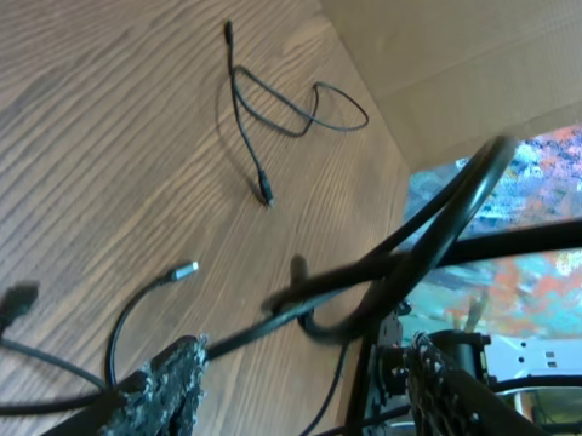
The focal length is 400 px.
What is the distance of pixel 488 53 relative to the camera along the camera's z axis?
28.76 inches

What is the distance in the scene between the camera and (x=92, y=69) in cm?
33.9

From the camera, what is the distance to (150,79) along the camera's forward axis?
38.5 centimetres

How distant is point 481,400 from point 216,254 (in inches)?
13.80

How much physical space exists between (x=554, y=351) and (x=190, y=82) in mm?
494

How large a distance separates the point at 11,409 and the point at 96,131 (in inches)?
8.05

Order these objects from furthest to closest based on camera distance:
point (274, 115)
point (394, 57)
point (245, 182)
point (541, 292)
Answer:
point (541, 292), point (394, 57), point (274, 115), point (245, 182)

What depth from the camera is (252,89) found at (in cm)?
51.4

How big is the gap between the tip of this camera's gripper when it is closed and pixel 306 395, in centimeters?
39.3

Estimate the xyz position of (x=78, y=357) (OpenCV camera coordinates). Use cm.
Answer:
(-14.5, 9.6, 27.5)

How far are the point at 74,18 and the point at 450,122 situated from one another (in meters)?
0.733

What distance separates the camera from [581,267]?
1013 mm

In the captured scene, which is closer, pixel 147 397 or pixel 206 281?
pixel 147 397

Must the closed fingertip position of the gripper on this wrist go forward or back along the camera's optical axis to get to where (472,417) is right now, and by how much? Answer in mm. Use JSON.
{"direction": "back", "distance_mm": 36}

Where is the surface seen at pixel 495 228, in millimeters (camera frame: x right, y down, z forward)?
(546, 27, 1022)

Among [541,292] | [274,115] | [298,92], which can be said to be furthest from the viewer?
[541,292]

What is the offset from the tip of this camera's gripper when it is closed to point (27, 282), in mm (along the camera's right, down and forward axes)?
(-175, 8, 167)

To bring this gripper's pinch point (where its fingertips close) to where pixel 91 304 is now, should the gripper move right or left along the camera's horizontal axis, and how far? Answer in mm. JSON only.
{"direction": "left", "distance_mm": 148}

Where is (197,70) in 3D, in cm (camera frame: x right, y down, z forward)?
(-10.3, -16.2, 43.9)

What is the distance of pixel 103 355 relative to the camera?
0.288 meters

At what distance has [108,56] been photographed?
1.163 ft

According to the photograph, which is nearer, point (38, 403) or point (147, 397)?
point (147, 397)

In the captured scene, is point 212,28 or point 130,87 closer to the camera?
point 130,87

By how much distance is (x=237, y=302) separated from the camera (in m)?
0.402

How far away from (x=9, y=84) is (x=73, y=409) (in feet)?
0.750

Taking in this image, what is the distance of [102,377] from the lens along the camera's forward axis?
11.16 inches

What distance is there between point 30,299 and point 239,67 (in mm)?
359
